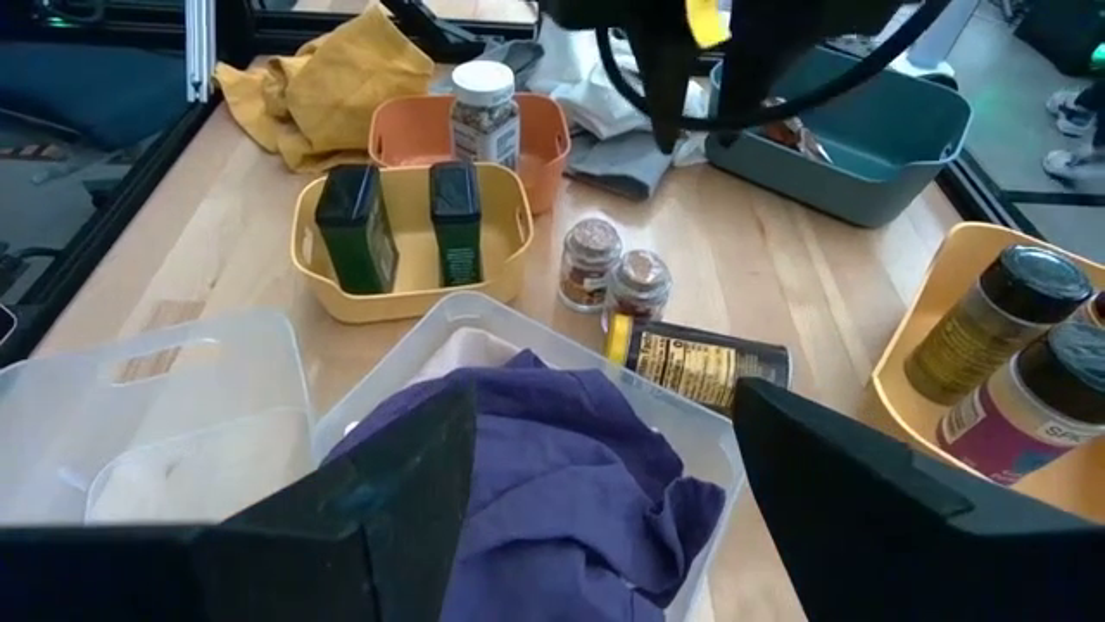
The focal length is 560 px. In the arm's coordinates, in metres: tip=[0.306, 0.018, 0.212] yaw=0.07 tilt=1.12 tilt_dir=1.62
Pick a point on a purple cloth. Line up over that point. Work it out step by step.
Purple cloth: at (536, 448)
Spot straight below the gripper: below the picture
Offset right in the picture ~ -0.010 m
Offset up in the picture ~ 0.072 m
Picture right, in the arm's axes = (cos(yaw), sin(yaw)) = (cos(0.07), sin(0.07)) = (0.998, 0.070)
Picture up, in the arm's axes = (-sin(yaw), cos(yaw)) = (-0.070, 0.998)
Move = offset right * picture right + offset up * picture up = -0.010 * (0.998, 0.070) + 0.072 * (-0.070, 0.998) = (-0.015, 0.071) m
New position = tip + move = (0.306, 0.018) + (-0.015, 0.071) = (0.291, 0.089) m
Length of the move = sqrt((-0.015)**2 + 0.071**2) = 0.073 m
Already lined up (within 0.02 m)? 0.073 >= 0.02, so no
